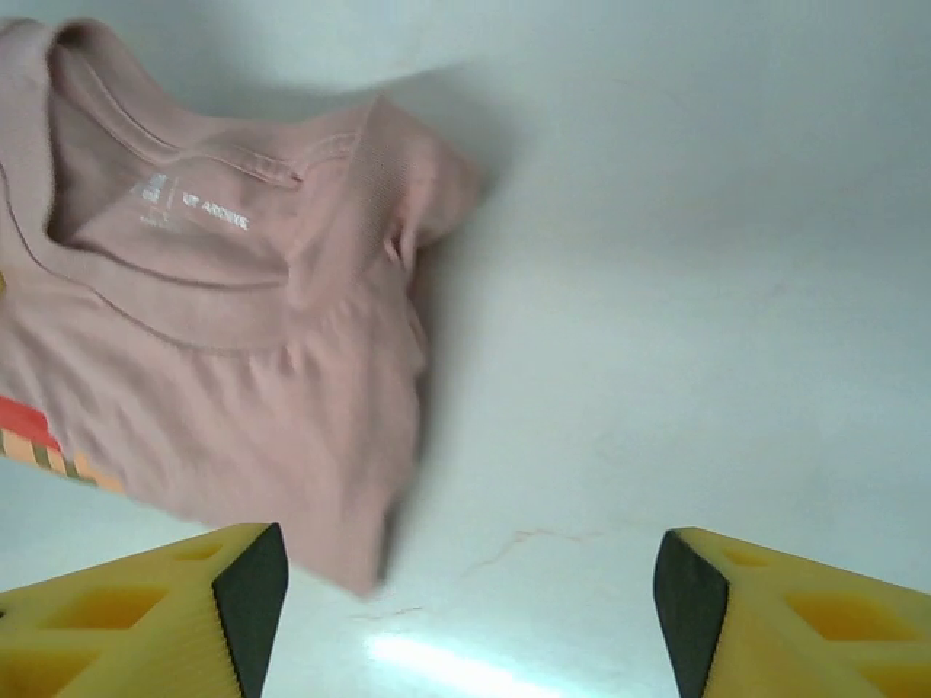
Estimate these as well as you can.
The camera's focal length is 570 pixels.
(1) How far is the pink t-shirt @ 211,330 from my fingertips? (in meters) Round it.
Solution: The fingertips are 0.15 m from the pink t-shirt @ 211,330.
